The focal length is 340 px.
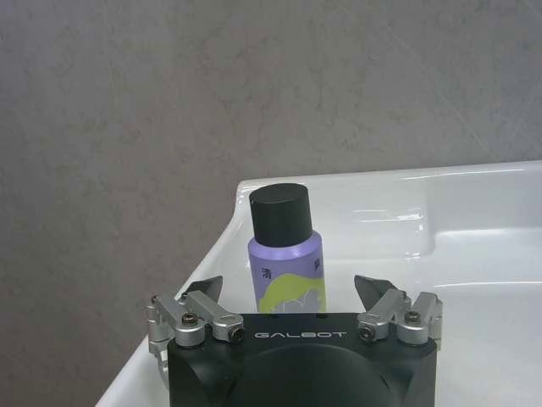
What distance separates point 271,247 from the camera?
18.2 cm

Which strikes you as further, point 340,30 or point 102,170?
point 102,170

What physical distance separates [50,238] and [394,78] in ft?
1.76

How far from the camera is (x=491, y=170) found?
1.121 ft

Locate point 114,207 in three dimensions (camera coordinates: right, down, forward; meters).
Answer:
(-0.225, 0.002, 0.474)

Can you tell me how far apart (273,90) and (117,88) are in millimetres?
195

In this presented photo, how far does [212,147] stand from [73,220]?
0.840 feet

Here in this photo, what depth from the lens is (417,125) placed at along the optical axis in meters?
0.36

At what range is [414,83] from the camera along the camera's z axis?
0.34 meters

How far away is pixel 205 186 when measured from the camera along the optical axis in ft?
1.43

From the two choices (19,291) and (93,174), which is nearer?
(93,174)

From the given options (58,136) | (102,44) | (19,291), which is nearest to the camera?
(102,44)

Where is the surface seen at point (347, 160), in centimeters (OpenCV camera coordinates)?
(8.7, -5.3, 38.8)

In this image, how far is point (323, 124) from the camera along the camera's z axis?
1.239 ft

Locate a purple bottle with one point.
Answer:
[285, 249]

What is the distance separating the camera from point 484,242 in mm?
338

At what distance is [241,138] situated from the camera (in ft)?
1.32

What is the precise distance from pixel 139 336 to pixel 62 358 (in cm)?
18.7
